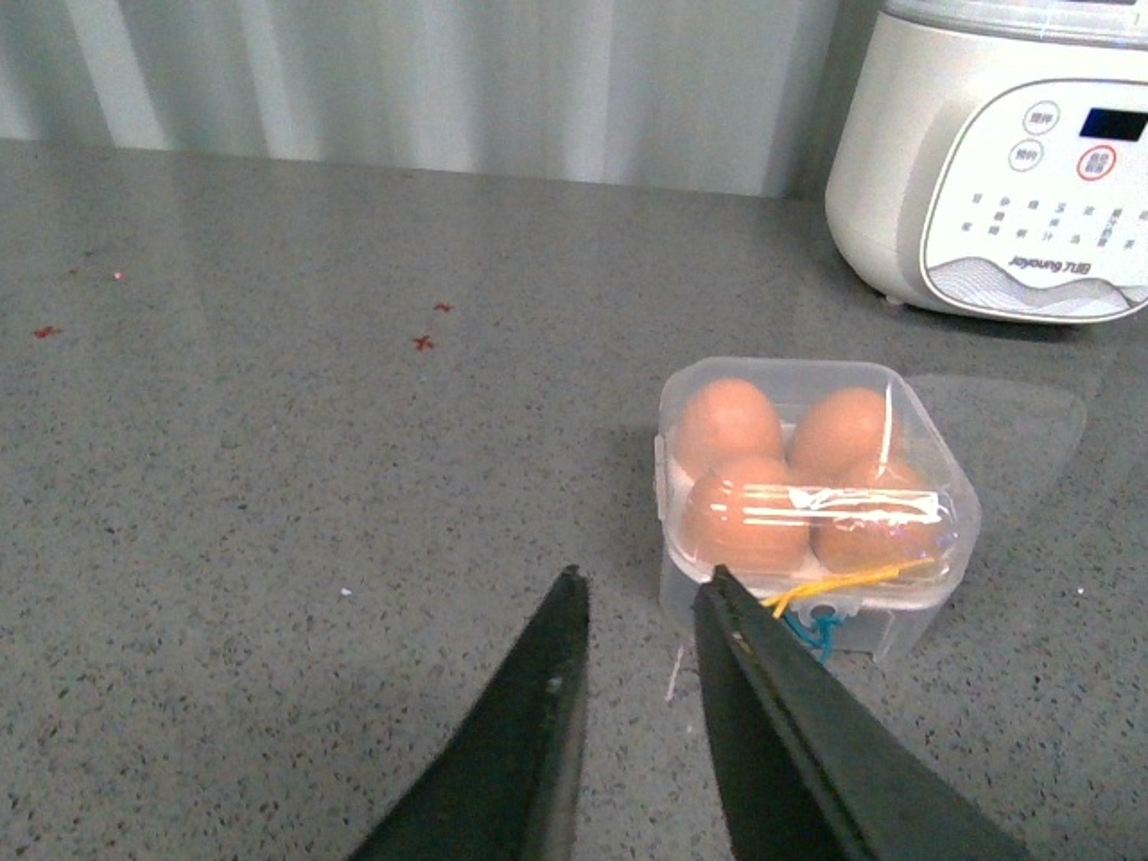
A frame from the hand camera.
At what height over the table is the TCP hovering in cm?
~12.3 cm.
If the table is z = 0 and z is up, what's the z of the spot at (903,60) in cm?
~14.9 cm.
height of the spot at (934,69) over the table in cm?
~14.9 cm.
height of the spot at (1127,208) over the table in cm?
~9.3 cm.
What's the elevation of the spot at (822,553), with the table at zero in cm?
~4.5 cm.
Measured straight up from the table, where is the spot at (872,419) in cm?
~5.9 cm.
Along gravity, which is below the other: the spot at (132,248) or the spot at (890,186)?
The spot at (132,248).
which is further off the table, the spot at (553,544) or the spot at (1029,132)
The spot at (1029,132).
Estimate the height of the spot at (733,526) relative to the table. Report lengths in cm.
~5.0 cm.
